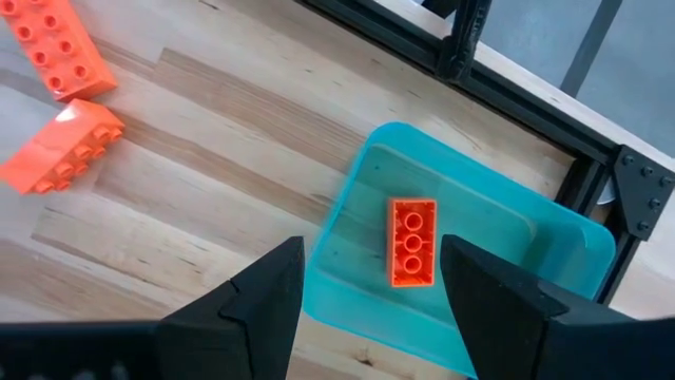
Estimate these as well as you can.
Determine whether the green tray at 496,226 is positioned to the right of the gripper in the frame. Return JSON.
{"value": true}

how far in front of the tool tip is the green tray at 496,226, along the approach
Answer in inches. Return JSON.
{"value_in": 6.4}

